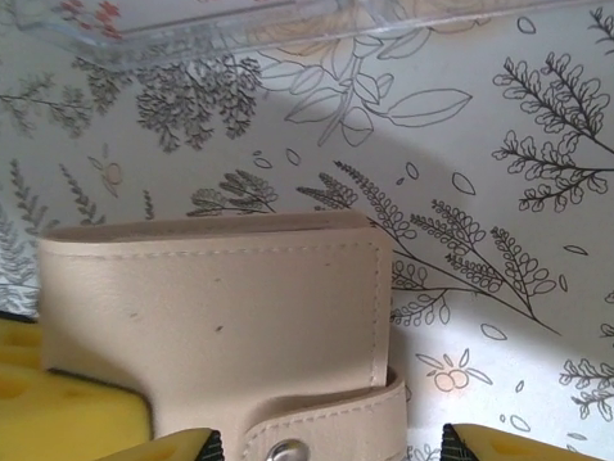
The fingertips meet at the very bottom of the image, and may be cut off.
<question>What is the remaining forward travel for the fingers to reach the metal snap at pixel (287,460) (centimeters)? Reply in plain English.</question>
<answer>The remaining forward travel before the fingers are even with the metal snap at pixel (287,460) is 1.1 centimeters.</answer>
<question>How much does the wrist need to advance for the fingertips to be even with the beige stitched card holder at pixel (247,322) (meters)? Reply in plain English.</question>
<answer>Along the tool axis, the beige stitched card holder at pixel (247,322) sits beyond the tool tip by 0.021 meters.</answer>
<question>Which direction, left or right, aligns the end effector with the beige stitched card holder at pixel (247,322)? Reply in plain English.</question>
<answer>Horizontally, the beige stitched card holder at pixel (247,322) is offset from the gripper to the left.</answer>
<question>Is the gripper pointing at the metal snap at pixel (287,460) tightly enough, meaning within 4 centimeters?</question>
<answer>Yes.</answer>
